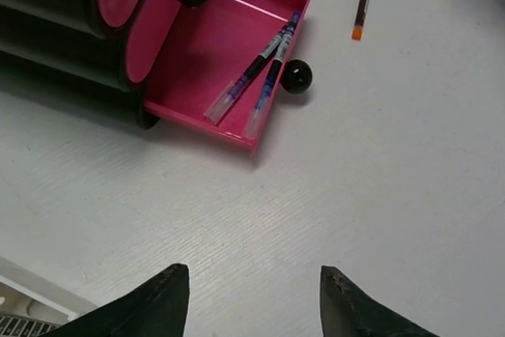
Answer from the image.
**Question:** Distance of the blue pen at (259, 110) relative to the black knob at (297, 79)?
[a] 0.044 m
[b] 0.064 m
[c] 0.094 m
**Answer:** [a] 0.044 m

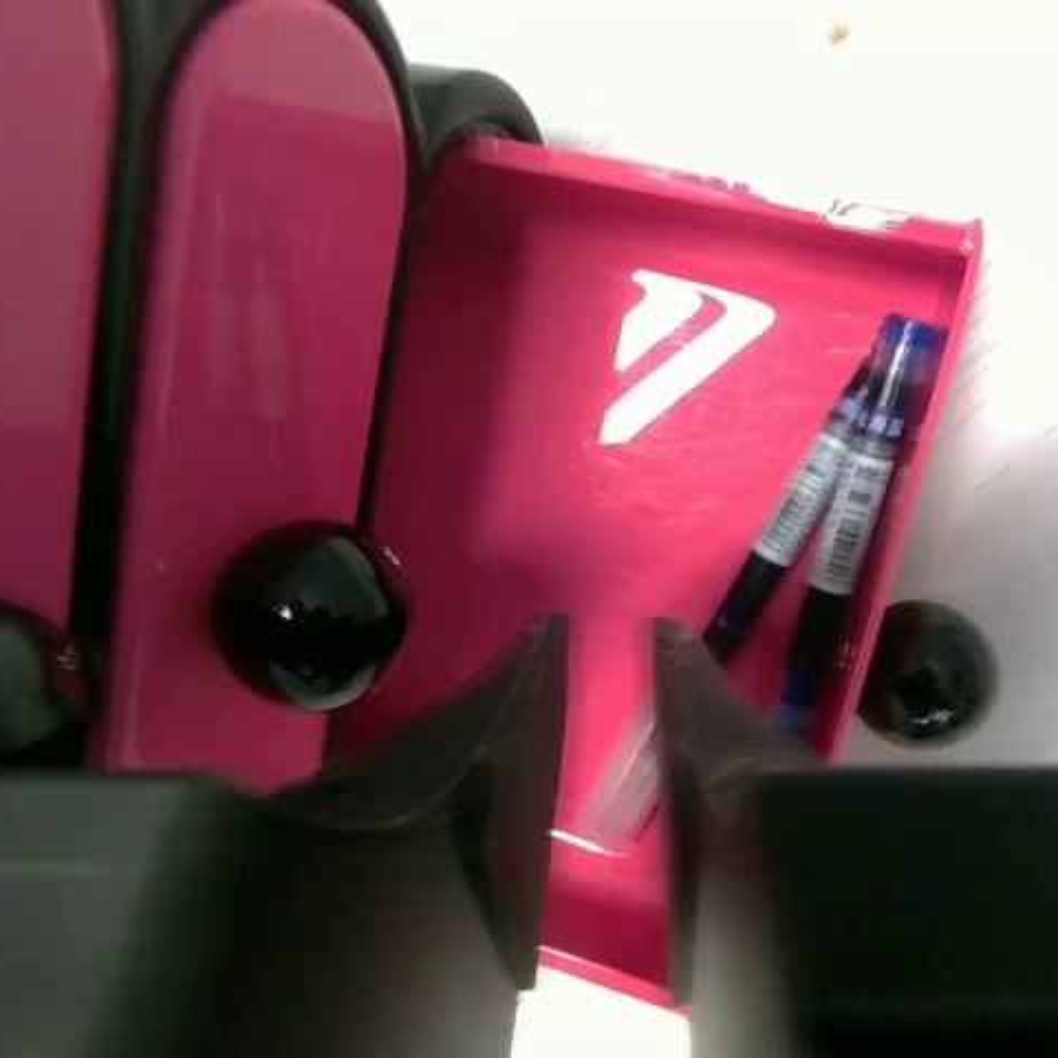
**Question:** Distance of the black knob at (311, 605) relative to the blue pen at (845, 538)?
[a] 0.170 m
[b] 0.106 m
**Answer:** [b] 0.106 m

